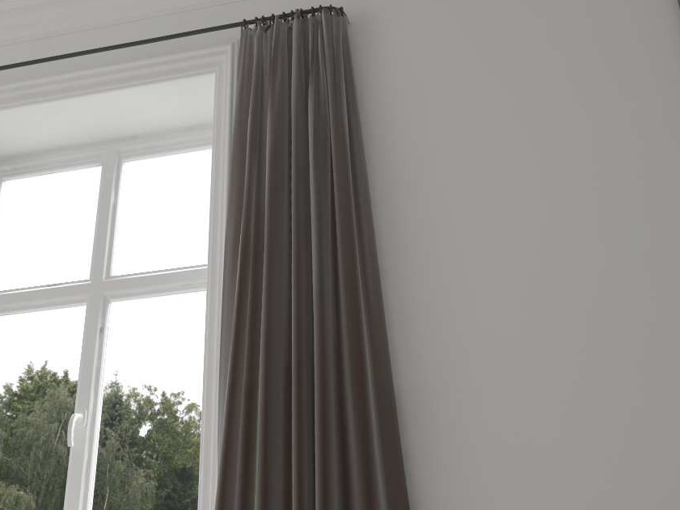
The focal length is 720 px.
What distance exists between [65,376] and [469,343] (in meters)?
1.50

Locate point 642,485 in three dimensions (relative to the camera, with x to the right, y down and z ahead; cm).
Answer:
(74, 56, 172)

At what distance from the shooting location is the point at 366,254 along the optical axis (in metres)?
2.06

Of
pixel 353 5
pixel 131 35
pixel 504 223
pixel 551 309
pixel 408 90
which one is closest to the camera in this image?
pixel 551 309

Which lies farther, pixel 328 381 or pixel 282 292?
pixel 282 292

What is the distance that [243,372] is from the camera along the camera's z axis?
193 centimetres

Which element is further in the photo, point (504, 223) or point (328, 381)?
point (504, 223)

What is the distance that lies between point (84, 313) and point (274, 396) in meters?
1.14

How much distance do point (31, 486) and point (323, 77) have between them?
1.69 meters

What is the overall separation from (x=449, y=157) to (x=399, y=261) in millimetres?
376

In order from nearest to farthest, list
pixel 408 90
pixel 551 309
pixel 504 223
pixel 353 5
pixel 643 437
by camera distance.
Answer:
1. pixel 643 437
2. pixel 551 309
3. pixel 504 223
4. pixel 408 90
5. pixel 353 5

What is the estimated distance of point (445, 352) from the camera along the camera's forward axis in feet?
6.44

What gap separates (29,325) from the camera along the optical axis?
8.93 ft

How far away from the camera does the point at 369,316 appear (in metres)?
1.98

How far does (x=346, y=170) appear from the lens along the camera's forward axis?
6.98ft

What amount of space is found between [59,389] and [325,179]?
1274 millimetres

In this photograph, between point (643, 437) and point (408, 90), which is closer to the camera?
point (643, 437)

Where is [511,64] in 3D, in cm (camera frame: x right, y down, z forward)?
(55, -61, 230)

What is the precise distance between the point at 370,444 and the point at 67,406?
1290 millimetres

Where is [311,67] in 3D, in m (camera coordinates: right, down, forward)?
(-0.09, -0.61, 2.33)

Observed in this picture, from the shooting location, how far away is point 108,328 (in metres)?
2.64

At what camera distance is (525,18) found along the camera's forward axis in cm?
236

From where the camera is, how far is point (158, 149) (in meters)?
2.90
